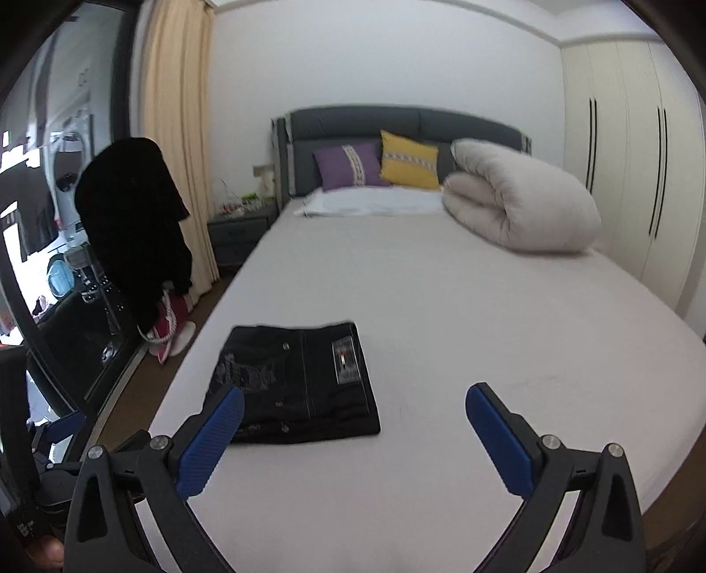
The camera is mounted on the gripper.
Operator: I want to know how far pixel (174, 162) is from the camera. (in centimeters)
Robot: 129.3 centimeters from the camera.
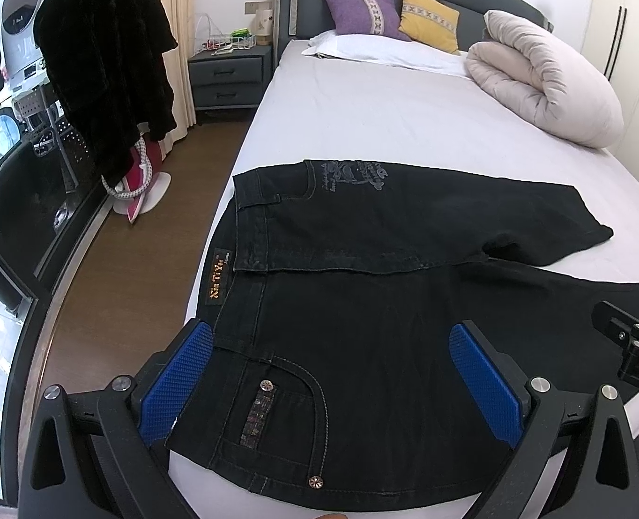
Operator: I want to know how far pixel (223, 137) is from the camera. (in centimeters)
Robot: 178.1 centimeters from the camera.
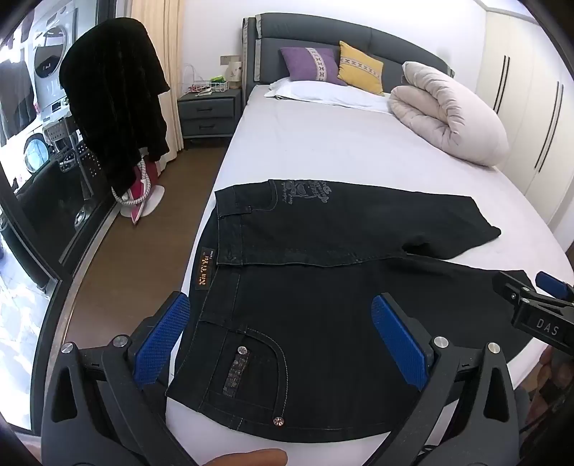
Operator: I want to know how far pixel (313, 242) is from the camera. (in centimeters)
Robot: 36.1 centimeters from the camera.
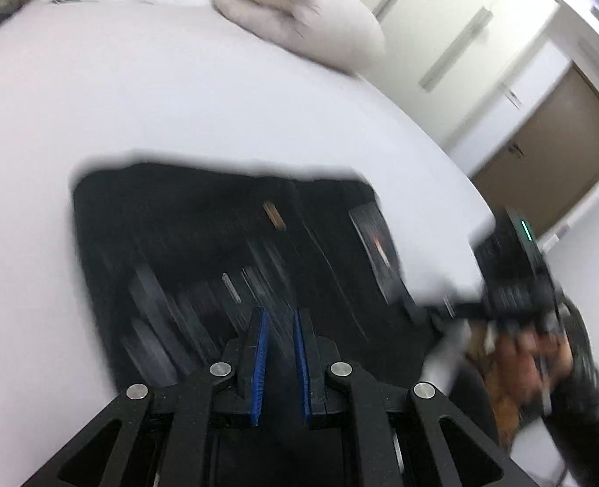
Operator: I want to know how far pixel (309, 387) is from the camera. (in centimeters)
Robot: 7.5 centimeters from the camera.
